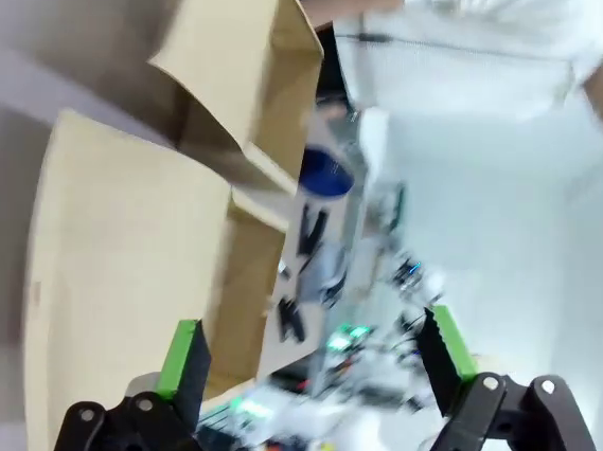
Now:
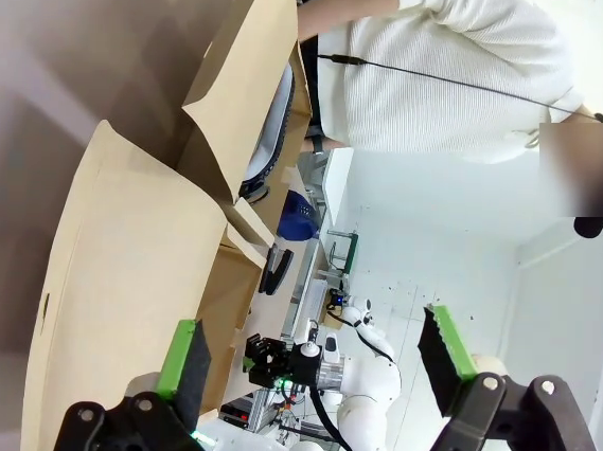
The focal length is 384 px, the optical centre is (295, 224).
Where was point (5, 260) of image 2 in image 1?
[9, 259]
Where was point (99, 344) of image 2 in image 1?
[99, 328]
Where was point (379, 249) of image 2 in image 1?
[427, 199]
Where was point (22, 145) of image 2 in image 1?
[8, 149]
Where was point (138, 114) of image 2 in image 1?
[126, 97]
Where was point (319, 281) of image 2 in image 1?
[367, 239]
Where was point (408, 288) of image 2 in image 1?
[460, 237]
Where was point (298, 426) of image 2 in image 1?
[360, 387]
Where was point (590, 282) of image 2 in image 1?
out of view
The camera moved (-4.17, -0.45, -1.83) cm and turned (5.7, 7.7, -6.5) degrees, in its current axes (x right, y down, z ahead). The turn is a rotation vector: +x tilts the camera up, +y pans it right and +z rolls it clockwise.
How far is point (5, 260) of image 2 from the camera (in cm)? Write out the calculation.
In image 1: (9, 259)
Lens distortion: too large to triangulate
Depth by eye ≈ 21.8 cm
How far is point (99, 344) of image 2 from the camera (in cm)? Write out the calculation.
In image 1: (99, 328)
Lens distortion: too large to triangulate
Depth by eye ≈ 22.3 cm
